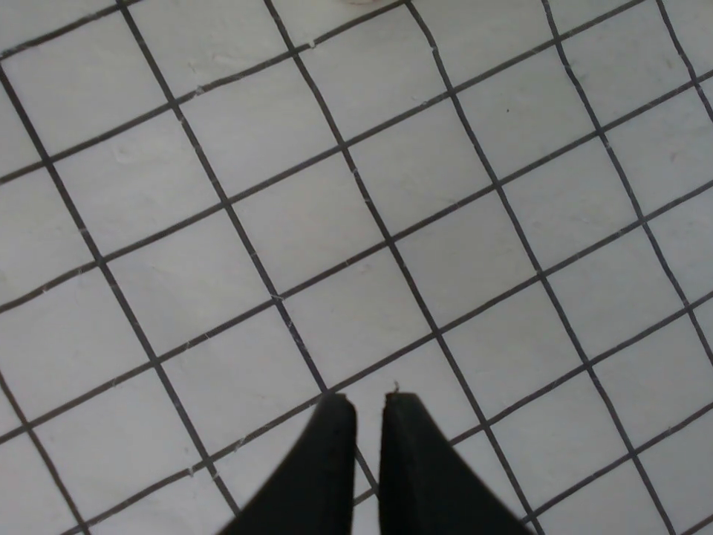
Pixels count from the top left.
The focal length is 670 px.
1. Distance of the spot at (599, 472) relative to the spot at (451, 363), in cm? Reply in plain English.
The distance of the spot at (451, 363) from the spot at (599, 472) is about 7.4 centimetres.
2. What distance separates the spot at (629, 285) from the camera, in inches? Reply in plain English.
The z-distance from the camera to the spot at (629, 285) is 10.7 inches.
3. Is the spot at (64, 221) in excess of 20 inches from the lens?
no
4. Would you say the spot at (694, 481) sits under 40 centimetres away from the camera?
yes
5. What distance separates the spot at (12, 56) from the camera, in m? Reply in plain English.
The distance from the camera to the spot at (12, 56) is 0.239 metres.
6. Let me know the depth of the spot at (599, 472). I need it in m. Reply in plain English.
Looking through the camera, the spot at (599, 472) is about 0.265 metres away.
